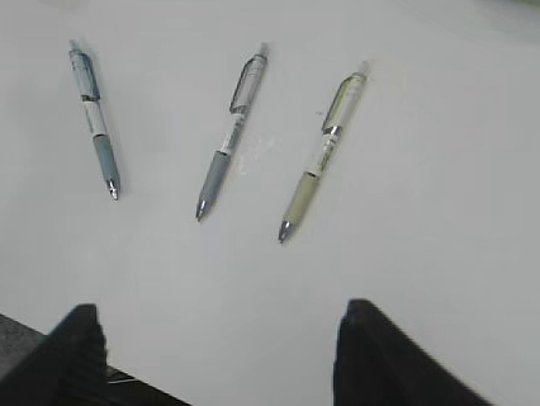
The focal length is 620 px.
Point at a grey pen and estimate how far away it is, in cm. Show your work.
Pixel: (255, 66)
Edge pixels: (199, 219), (263, 43)
Size in the image = √((263 − 199)² + (219 − 43)²) = 187 px
True size ≈ 14.8 cm
Depth = focal length × true size ÷ size in the image = 620 × 14.8 ÷ 187 = 49.1 cm
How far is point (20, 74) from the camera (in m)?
0.552
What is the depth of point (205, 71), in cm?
50.3
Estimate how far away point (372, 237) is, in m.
0.437
